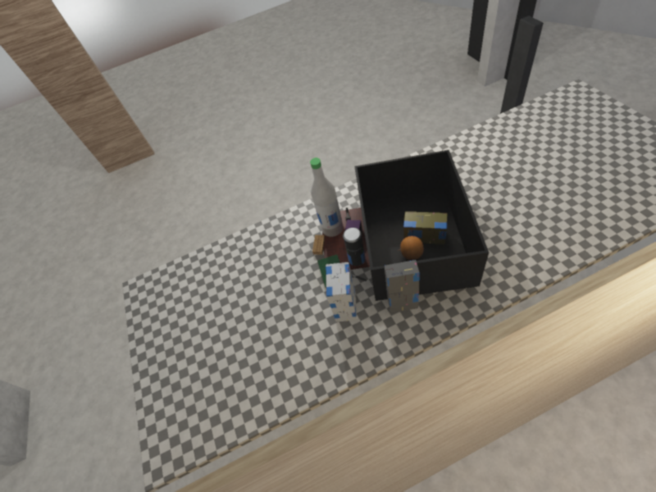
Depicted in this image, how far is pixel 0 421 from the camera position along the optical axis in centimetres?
193.8

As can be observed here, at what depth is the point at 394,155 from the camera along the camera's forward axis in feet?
9.335

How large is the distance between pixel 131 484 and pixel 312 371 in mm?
1421

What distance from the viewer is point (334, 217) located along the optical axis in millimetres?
1239

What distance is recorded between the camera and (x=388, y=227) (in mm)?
1285

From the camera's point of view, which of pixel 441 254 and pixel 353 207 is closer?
pixel 441 254

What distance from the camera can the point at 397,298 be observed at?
1043mm

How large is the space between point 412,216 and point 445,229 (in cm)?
11.0

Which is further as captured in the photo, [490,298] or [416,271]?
[490,298]

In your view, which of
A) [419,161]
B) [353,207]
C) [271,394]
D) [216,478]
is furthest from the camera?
[353,207]

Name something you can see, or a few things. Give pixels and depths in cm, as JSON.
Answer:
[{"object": "box", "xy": [425, 226], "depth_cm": 116.2}, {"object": "can", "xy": [354, 246], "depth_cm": 113.2}]

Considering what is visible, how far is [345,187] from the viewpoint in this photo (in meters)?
1.432

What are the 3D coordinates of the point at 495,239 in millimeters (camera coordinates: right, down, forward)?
(516, -21, 1192)

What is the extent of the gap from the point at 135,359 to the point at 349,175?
199.1cm

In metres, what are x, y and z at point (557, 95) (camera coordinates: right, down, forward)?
(0.904, -0.594, 1.530)

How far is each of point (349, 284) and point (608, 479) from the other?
1.443 m

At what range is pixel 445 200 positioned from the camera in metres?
1.311

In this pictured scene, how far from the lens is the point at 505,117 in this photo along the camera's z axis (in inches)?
59.28
